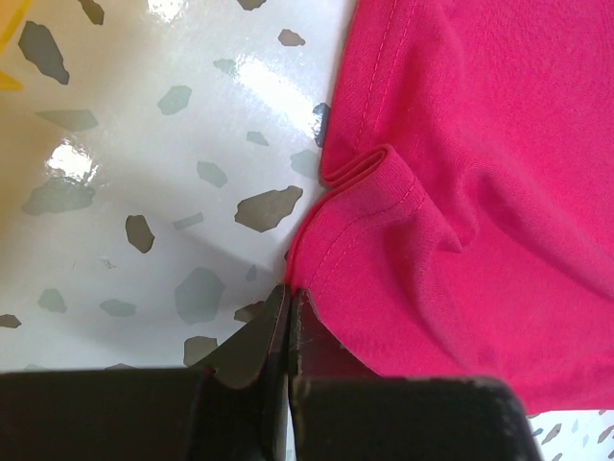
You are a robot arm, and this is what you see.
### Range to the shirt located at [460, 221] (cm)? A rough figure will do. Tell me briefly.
Roughly 16 cm from the viewpoint.

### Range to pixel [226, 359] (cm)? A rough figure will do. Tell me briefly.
Roughly 8 cm from the viewpoint.

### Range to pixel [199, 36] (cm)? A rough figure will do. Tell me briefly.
Roughly 11 cm from the viewpoint.

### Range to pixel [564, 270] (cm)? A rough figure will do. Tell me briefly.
Roughly 20 cm from the viewpoint.

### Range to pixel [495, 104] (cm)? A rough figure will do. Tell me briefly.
Roughly 16 cm from the viewpoint.

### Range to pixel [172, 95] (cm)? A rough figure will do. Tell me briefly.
Roughly 12 cm from the viewpoint.

